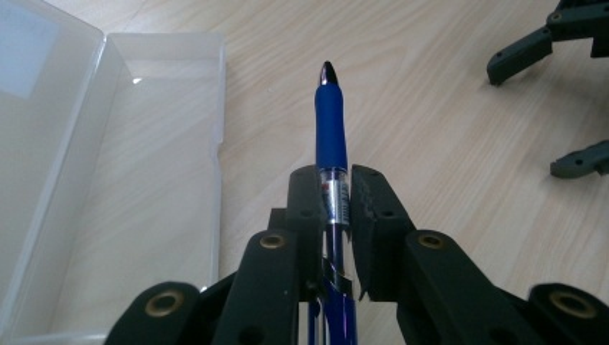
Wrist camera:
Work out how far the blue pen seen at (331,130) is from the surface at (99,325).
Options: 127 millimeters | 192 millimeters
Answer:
127 millimeters
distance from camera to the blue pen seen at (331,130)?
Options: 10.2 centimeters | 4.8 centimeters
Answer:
10.2 centimeters
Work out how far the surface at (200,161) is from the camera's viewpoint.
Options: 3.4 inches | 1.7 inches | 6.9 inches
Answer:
6.9 inches
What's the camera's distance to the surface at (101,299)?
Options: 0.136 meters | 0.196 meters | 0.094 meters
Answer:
0.136 meters
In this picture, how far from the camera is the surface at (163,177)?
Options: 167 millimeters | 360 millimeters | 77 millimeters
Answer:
167 millimeters
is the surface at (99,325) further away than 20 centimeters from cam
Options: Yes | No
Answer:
No
